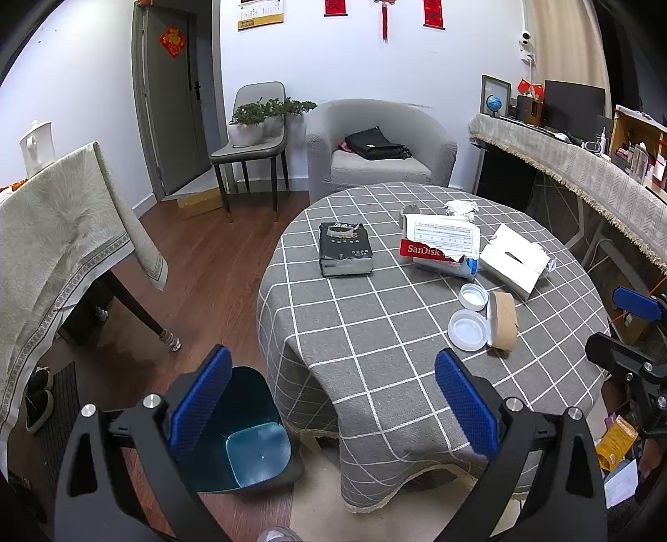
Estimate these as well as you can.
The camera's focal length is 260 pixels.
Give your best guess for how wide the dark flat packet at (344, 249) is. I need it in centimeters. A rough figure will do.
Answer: Best guess: 5 centimeters.
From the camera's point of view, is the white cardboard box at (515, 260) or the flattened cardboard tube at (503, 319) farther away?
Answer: The white cardboard box is further.
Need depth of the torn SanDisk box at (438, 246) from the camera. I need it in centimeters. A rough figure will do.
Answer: Roughly 23 centimeters.
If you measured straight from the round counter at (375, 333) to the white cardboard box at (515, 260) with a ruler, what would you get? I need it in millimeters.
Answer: ~182 millimeters
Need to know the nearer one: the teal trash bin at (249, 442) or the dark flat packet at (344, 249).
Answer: Closer: the dark flat packet
